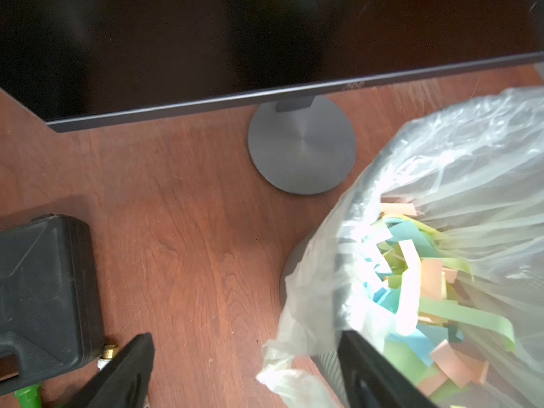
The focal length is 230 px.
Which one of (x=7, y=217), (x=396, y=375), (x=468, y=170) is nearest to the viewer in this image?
(x=396, y=375)

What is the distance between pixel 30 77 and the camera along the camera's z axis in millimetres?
144

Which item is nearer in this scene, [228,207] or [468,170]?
[468,170]

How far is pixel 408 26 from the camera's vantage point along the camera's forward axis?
198 millimetres

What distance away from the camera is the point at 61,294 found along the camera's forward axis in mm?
251

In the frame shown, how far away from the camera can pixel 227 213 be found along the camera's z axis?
369 mm

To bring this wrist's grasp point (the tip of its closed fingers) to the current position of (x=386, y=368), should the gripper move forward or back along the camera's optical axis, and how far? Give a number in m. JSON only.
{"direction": "back", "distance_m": 0.020}

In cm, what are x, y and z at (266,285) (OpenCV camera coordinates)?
(-1.1, 11.8, 35.4)

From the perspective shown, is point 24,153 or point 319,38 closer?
point 319,38

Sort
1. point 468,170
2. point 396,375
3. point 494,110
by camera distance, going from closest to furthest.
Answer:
point 396,375
point 494,110
point 468,170

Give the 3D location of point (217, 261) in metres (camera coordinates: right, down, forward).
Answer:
(-0.087, 0.084, 0.349)

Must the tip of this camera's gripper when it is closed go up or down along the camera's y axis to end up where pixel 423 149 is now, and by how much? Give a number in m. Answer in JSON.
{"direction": "up", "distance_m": 0.085}

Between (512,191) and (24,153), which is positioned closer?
(512,191)

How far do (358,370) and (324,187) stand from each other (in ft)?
1.08

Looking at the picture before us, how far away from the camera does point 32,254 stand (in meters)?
0.26

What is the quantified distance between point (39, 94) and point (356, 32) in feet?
0.82

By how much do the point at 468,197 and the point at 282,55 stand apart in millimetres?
201

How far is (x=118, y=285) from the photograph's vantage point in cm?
31.7

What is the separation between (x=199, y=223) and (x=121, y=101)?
0.21 metres

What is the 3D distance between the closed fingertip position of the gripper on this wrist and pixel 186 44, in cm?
17.8

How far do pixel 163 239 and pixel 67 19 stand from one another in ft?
0.90

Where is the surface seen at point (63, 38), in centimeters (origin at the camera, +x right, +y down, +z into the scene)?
(-12.9, -9.6, 12.9)

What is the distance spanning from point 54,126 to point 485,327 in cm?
39.7

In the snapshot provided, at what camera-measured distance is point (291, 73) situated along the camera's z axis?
0.21 m

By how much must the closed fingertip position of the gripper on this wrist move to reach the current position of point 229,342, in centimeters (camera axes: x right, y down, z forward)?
(-5.4, 13.9, 23.3)

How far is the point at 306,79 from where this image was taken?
220mm

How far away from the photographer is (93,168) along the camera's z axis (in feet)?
1.15
